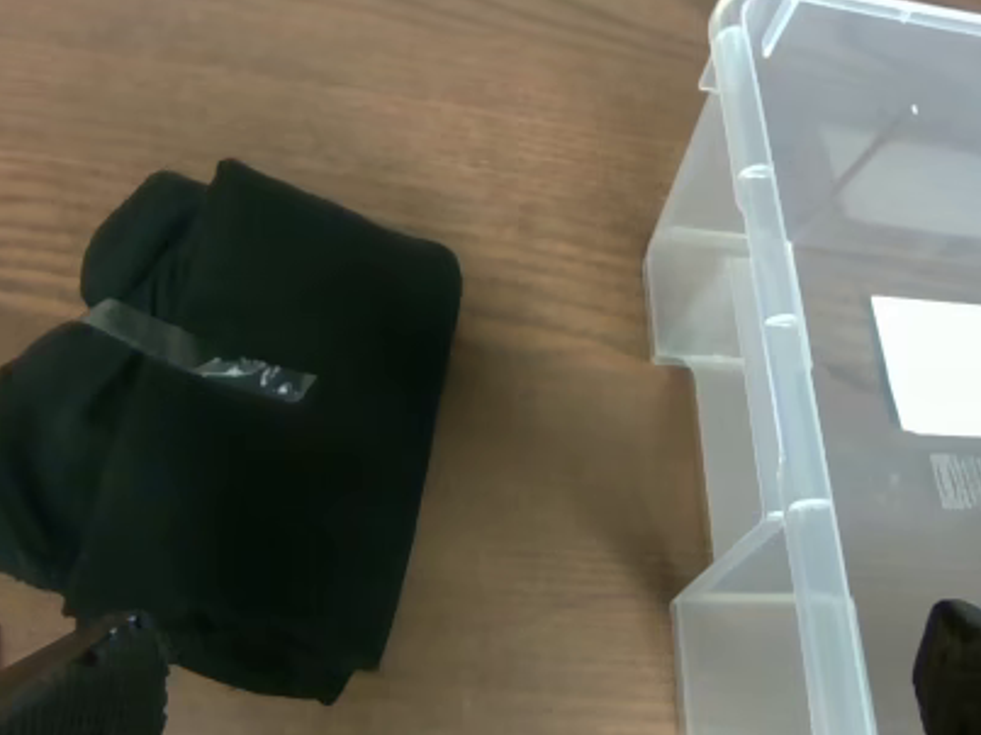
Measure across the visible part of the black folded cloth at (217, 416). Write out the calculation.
Actual size ≈ 13.7 cm
Endpoints: (35, 342), (420, 500)
Size in pixels = sqrt((420 - 35)^2 + (500 - 342)^2) = 416 px
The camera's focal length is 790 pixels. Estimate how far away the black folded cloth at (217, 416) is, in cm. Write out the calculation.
Distance = focal length * actual size / size in pixels = 790 * 13.7 / 416 = 26.0 cm
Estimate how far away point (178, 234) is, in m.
0.291
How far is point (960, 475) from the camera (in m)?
0.350
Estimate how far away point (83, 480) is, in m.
0.241
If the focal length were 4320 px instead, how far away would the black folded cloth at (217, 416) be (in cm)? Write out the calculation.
Distance = focal length * actual size / size in pixels = 4320 * 13.7 / 416 = 142.3 cm
